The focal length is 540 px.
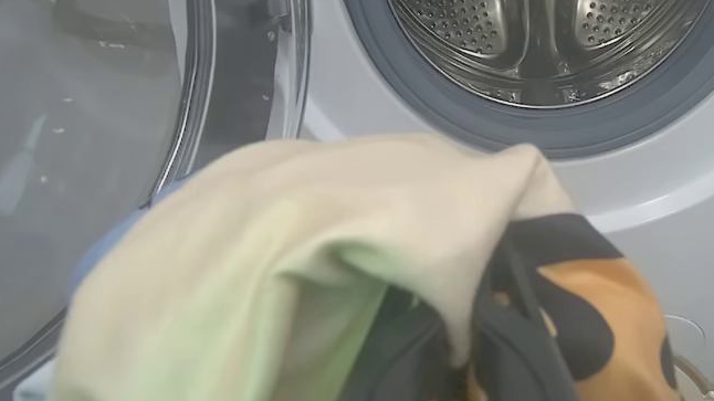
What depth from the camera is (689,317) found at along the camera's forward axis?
50.9 centimetres

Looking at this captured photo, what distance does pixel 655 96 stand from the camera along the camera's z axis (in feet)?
1.286

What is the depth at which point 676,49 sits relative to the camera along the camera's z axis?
1.242ft

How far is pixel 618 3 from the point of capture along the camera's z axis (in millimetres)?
389

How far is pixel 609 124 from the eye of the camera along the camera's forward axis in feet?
1.360

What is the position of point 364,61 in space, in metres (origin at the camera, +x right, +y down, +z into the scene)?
(0.005, -0.109, 0.427)

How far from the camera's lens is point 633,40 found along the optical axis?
1.299 ft

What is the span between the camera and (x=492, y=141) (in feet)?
1.453

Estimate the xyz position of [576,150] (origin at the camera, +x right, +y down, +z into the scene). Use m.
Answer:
(0.185, -0.040, 0.439)

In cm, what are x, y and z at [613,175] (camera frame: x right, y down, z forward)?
(22.2, -2.0, 44.5)

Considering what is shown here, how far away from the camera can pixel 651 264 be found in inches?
18.73

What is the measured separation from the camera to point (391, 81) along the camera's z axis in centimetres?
43.7
